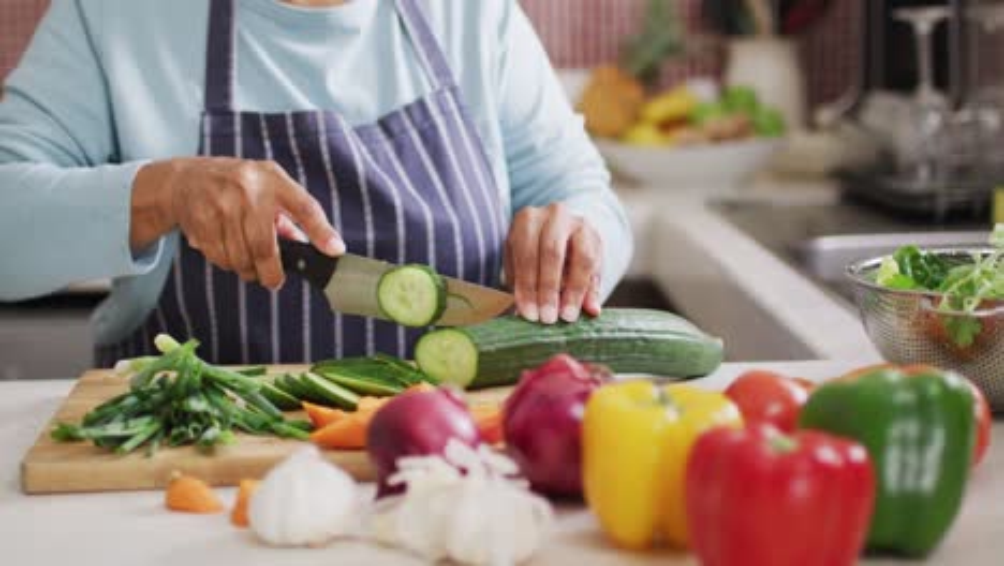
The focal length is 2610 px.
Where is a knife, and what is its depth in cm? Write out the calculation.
Pixel: (365, 279)
Opposite edges: (284, 264), (507, 309)
Size in pixels = sqrt((507 - 284)**2 + (309 - 264)**2) = 227 px
True size ~ 16.6 cm
Depth = focal length * true size / size in pixels = 2610 * 16.6 / 227 = 190.9 cm
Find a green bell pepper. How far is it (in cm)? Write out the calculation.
Pixel: (904, 447)
Opposite edges: (876, 369), (936, 545)
Size in pixels = sqrt((936 - 876)**2 + (545 - 369)**2) = 186 px
True size ~ 10.5 cm
Depth = focal length * true size / size in pixels = 2610 * 10.5 / 186 = 147.3 cm
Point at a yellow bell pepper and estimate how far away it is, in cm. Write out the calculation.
Pixel: (644, 455)
Opposite edges: (616, 543), (668, 386)
Size in pixels = sqrt((668 - 616)**2 + (543 - 386)**2) = 165 px
True size ~ 9.4 cm
Depth = focal length * true size / size in pixels = 2610 * 9.4 / 165 = 148.7 cm
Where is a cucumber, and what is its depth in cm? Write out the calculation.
Pixel: (576, 339)
Opposite edges: (415, 354), (719, 341)
Size in pixels = sqrt((719 - 415)**2 + (354 - 341)**2) = 304 px
True size ~ 21.9 cm
Depth = focal length * true size / size in pixels = 2610 * 21.9 / 304 = 188.0 cm
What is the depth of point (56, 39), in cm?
205.1
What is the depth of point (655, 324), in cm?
188.3
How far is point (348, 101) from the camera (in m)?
2.108
